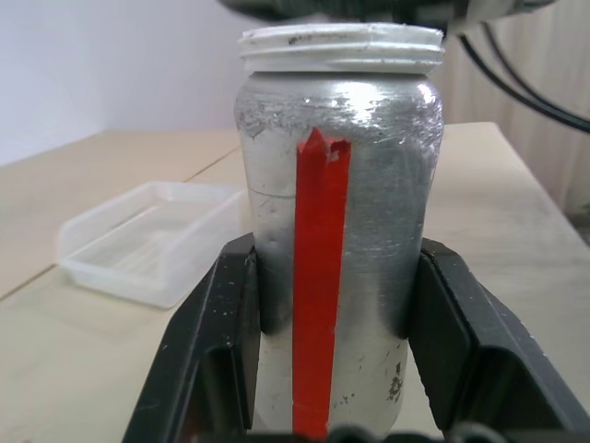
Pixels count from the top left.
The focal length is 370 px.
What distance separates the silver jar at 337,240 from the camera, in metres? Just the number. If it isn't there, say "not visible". 0.068
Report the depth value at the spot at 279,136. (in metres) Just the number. 0.067
